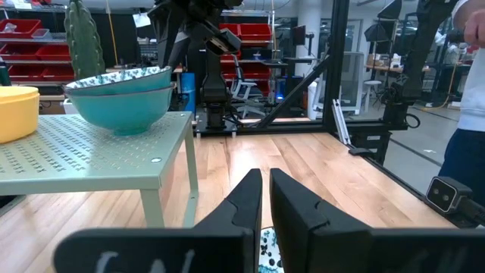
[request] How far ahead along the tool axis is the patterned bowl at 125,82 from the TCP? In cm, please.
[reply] 15.3
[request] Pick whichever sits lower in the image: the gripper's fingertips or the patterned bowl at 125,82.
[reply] The gripper's fingertips
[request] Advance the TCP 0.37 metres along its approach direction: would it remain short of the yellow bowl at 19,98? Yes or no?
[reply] No
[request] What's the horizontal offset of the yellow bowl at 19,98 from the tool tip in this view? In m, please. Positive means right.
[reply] -0.265
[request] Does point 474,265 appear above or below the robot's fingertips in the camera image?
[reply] Below
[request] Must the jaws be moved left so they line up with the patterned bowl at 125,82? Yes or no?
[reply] Yes
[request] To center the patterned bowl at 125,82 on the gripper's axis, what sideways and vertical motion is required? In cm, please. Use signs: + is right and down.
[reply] [-13.1, -2.5]
